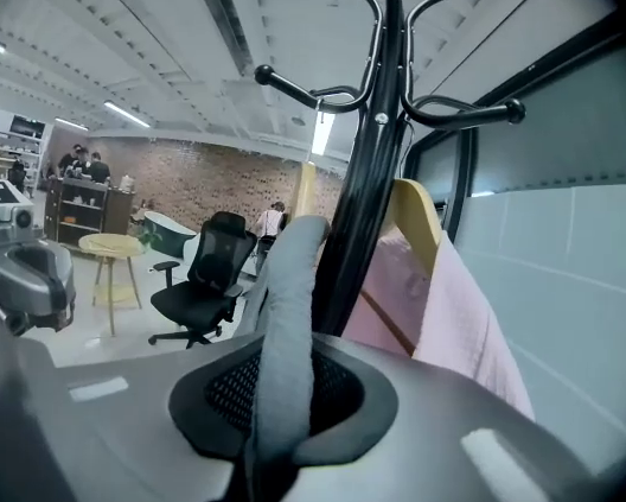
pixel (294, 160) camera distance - 334 cm
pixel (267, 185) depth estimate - 336 cm
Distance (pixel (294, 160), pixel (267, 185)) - 75 cm
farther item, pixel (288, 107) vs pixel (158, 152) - pixel (158, 152)
